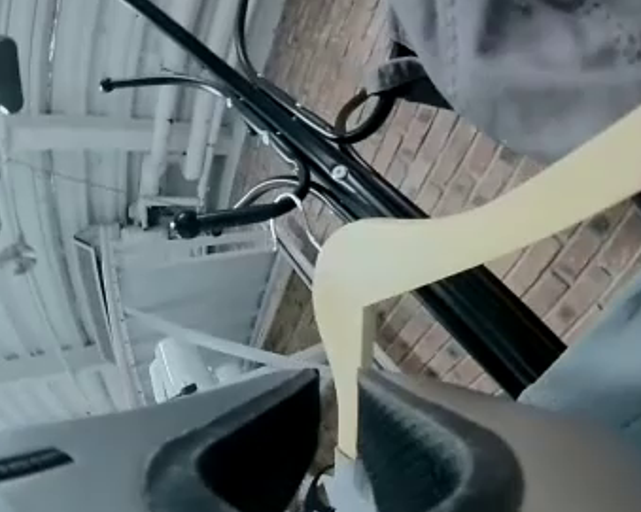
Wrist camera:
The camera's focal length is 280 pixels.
[request] Is the spot at pixel <394, 121> nearer than 0.4 metres to the camera or not?
[reply] No
[request] Taking the spot at pixel <282, 280> as the closer one, how much farther is the spot at pixel <99, 354>? A rough figure will do.
[reply] Around 0.98 metres
[request] How much depth separates the spot at pixel <337, 201> from the spot at pixel <123, 252>? A rough figure will do.
[reply] Around 0.52 metres
[request] When you look at this picture and think about how far things are from the camera, which would you say is nearer, the spot at pixel <294, 235> or the spot at pixel <267, 333>?
[reply] The spot at pixel <294, 235>
